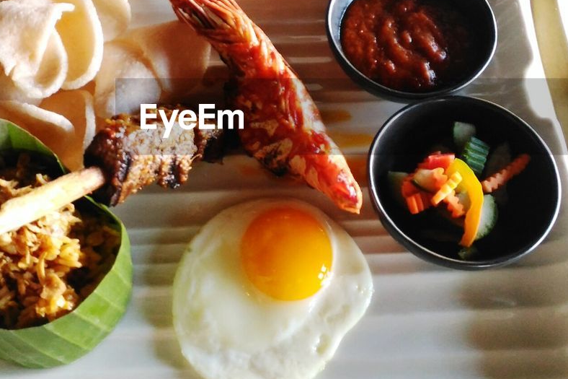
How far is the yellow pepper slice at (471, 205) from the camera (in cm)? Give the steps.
Edges: (455, 159), (471, 245)
True span ≈ 3.8 cm
Span in the image = √((471 - 455)² + (245 - 159)²) = 87 px
Focal length ≈ 680 px
Distance = focal length × true span / span in the image = 680 × 3.8 / 87 = 29.7 cm
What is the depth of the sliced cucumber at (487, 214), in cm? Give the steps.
Edges: (491, 194), (481, 239)
True span ≈ 2.0 cm
Span in the image = √((491 - 481)² + (239 - 194)²) = 46 px
Distance = focal length × true span / span in the image = 680 × 2.0 / 46 = 29.6 cm
